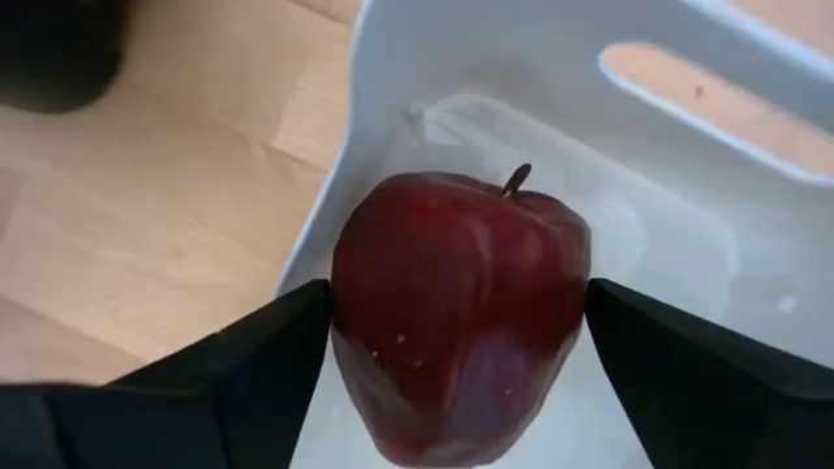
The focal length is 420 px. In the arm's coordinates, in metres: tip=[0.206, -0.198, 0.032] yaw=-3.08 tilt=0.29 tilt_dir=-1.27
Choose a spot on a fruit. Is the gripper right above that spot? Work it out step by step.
Fruit: at (461, 255)
Spot straight below the gripper: (456, 302)
Offset right in the image ~ 0.000 m
Offset up in the image ~ 0.015 m
Image right, in the arm's axes = (cos(yaw), sin(yaw)) = (cos(-3.08), sin(-3.08)) = (-0.998, -0.062)
Image up, in the arm's axes = (-sin(yaw), cos(yaw)) = (0.062, -0.998)
Move = offset right * image right + offset up * image up = 0.000 * (-0.998, -0.062) + 0.015 * (0.062, -0.998) = (0.001, -0.015) m
Goal = tip + move = (0.206, -0.198) + (0.001, -0.015) = (0.207, -0.213) m
Length of the move = sqrt(0.001**2 + (-0.015)**2) = 0.015 m
Lined up (within 0.02 m)? 0.015 < 0.02, so yes
